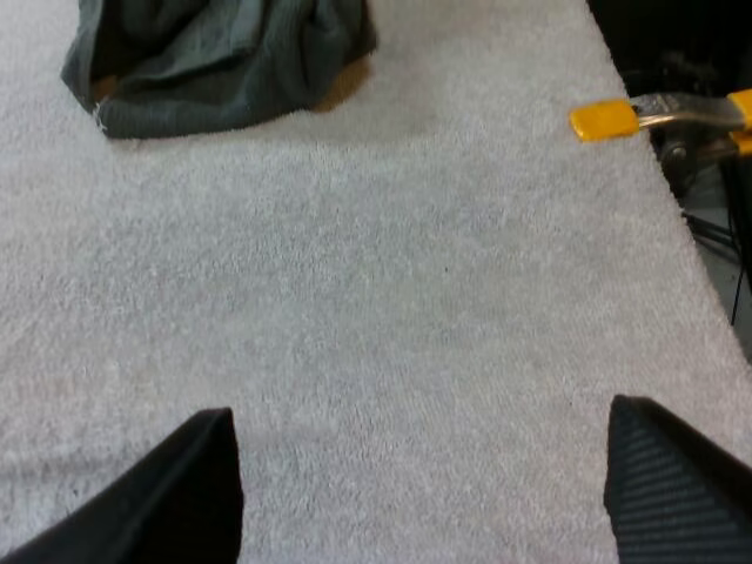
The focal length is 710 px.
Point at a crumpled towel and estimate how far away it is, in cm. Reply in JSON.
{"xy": [212, 59], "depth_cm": 41.2}
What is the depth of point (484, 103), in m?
0.413
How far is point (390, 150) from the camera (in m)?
0.400
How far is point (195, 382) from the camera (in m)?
0.324
